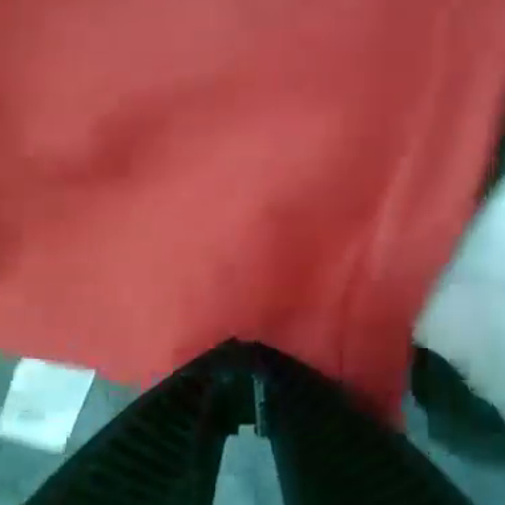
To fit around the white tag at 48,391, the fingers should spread 1.9 cm.
